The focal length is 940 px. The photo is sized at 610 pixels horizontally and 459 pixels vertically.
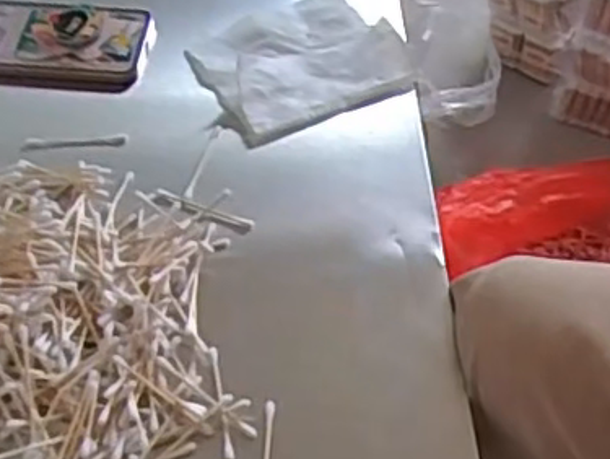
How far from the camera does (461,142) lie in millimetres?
1261

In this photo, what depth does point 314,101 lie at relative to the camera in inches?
26.93

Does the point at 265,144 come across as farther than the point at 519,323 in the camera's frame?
Yes

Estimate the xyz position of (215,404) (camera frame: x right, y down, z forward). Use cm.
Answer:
(-5.0, 9.8, 53.5)

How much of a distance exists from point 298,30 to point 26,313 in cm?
32.0

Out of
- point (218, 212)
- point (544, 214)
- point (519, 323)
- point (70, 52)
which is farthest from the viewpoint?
point (544, 214)

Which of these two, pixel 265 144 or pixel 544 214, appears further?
pixel 544 214

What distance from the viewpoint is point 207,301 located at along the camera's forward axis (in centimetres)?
59.1

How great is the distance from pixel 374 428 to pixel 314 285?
106 millimetres

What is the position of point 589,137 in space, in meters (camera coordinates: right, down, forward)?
(0.389, -0.126, 1.260)

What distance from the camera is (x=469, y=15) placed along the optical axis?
4.469ft

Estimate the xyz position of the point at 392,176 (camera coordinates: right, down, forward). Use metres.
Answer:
(0.061, -0.037, 0.650)

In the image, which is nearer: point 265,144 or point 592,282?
point 592,282

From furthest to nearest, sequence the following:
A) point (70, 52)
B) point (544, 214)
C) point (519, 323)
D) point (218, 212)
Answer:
point (544, 214)
point (70, 52)
point (218, 212)
point (519, 323)

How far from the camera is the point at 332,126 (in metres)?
0.67

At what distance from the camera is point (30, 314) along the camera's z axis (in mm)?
541

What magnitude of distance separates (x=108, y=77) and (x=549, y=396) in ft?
1.30

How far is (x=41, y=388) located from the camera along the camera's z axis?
21.01 inches

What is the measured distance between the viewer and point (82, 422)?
1.715 ft

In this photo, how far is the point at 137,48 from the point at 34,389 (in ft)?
0.98

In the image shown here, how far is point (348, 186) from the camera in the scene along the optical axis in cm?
64.6

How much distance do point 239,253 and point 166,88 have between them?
158 millimetres

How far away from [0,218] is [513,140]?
0.85 m
